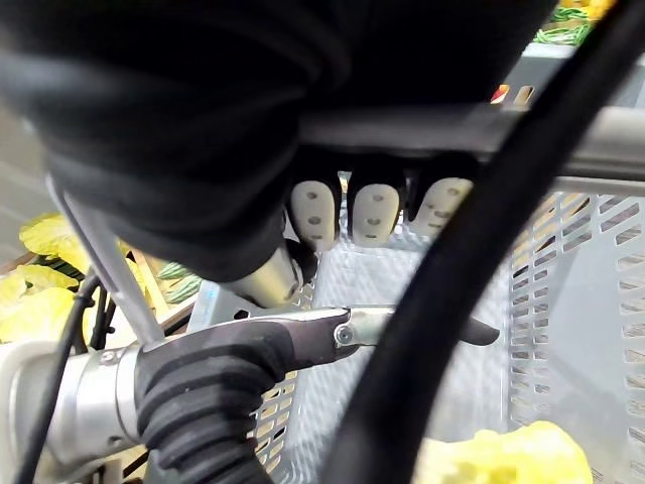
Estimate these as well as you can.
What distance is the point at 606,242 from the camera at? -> approx. 204 mm
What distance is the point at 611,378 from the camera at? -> approx. 193 mm
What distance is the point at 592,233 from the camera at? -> approx. 215 mm
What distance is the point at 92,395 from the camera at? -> approx. 148 mm
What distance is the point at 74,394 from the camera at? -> approx. 148 mm
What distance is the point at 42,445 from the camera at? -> approx. 137 mm
